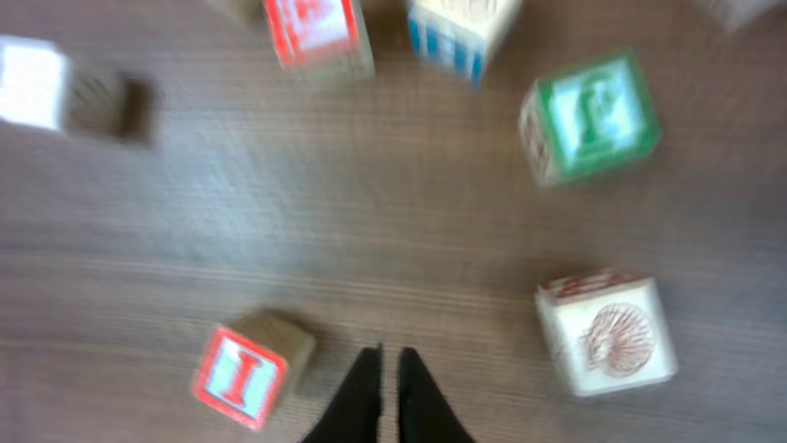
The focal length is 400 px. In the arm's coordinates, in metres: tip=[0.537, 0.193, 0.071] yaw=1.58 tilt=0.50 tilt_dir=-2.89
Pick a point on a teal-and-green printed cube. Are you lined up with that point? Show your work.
Teal-and-green printed cube: at (588, 124)
Going straight down, the gripper lands at: (412, 314)
Offset right in the image ~ 0.059 m
Offset up in the image ~ 0.067 m
Image right, in the arm's axes = (cos(yaw), sin(yaw)) = (cos(1.58), sin(1.58)) = (-0.009, 1.000)
Image up, in the arm's axes = (-sin(yaw), cos(yaw)) = (-1.000, -0.009)
Move = offset right * image right + offset up * image up = 0.059 * (-0.009, 1.000) + 0.067 * (-1.000, -0.009) = (-0.068, 0.058) m
Goal = tip + move = (0.537, 0.193) + (-0.068, 0.058) = (0.469, 0.251) m
Length of the move = sqrt((-0.068)**2 + 0.058**2) = 0.089 m
Lined up (within 0.02 m)? 0.089 >= 0.02, so no
